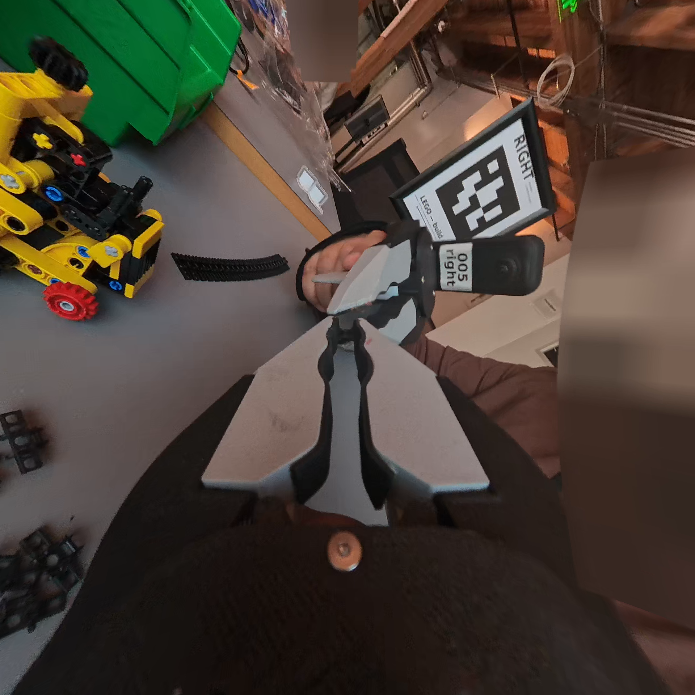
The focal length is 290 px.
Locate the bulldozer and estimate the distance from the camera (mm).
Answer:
(64,210), 109 mm

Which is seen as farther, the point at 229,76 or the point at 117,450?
the point at 229,76

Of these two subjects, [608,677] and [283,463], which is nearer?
[608,677]

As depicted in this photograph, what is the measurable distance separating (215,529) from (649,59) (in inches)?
188.72

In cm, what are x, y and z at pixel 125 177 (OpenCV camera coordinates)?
(-15.4, -11.8, 20.3)

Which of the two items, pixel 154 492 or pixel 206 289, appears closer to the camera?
pixel 154 492

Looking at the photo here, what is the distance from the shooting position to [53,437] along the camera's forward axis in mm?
106

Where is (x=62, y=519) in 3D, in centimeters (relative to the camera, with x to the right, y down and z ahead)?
(-9.5, 5.7, 9.7)

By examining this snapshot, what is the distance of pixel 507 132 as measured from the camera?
59.0 centimetres

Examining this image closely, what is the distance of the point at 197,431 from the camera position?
76mm

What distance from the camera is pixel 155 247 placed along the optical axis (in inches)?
5.57

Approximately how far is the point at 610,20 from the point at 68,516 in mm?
4862

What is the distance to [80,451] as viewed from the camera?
0.110 metres

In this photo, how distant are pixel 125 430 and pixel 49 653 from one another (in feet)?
0.323

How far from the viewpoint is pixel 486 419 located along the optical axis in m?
0.080

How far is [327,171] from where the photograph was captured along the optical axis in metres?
0.701

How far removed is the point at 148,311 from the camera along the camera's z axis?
6.44 inches

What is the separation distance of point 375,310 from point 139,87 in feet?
0.658
